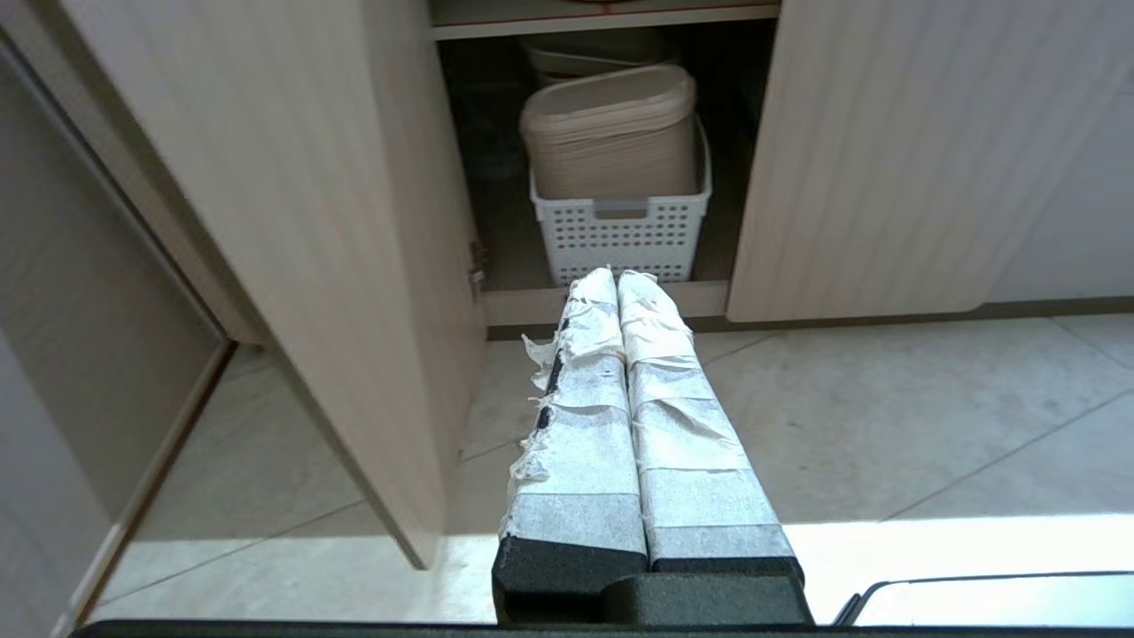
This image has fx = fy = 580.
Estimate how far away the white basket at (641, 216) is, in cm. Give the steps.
Real span ≈ 24.9 cm
Opposite edges: (544, 244), (709, 198)
Span in pixels = sqrt((709 - 544)^2 + (244 - 198)^2) = 171 px
Distance = focal length * real span / span in pixels = 580 * 24.9 / 171 = 84.5 cm
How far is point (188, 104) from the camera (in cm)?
29.5
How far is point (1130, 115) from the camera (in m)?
0.683
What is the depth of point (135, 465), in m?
0.787
